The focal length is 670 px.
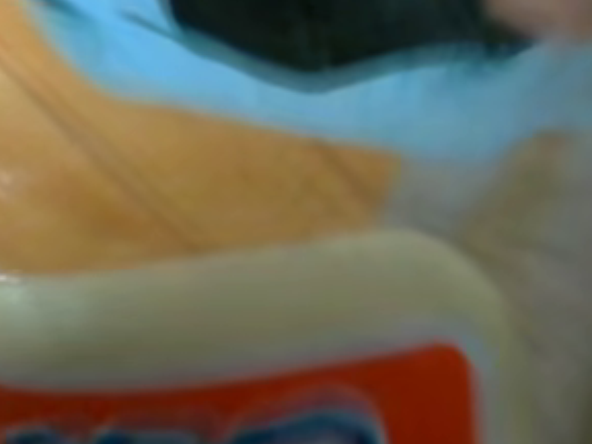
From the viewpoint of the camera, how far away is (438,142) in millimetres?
83

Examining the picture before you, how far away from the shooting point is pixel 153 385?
0.061m

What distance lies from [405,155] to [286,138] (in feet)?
0.049

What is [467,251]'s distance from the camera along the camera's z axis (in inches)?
3.34

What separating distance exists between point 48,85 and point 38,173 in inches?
0.49

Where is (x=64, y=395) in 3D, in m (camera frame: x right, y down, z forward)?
(-0.022, 0.016, 0.061)

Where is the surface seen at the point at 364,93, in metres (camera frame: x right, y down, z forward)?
(0.008, -0.016, 0.083)

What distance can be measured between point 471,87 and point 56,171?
0.055m

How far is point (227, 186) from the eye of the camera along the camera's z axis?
3.43 inches

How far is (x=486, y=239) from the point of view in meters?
0.085

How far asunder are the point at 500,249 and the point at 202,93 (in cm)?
4.2

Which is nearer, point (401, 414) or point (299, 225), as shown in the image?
point (401, 414)

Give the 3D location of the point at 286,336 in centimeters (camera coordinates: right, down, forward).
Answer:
(-0.1, 1.1, 6.5)

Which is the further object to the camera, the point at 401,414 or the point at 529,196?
the point at 529,196

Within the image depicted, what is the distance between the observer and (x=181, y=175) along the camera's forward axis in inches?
3.44

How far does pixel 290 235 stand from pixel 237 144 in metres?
0.013

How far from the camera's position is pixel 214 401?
2.37 inches

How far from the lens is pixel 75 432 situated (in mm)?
60

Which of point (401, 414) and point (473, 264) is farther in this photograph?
point (473, 264)

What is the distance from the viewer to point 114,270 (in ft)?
0.300
